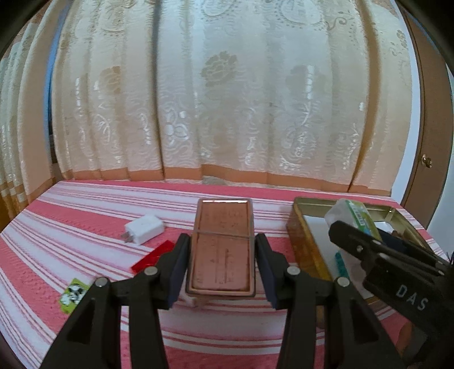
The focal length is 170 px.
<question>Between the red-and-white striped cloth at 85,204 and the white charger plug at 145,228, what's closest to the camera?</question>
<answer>the white charger plug</answer>
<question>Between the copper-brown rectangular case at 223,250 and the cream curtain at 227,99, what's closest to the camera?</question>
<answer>the copper-brown rectangular case</answer>
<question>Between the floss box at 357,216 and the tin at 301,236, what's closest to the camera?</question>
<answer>the floss box</answer>
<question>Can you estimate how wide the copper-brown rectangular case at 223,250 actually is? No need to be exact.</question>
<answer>roughly 4 centimeters</answer>
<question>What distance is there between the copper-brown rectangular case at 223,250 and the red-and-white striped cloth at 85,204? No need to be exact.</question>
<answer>roughly 34 centimeters</answer>
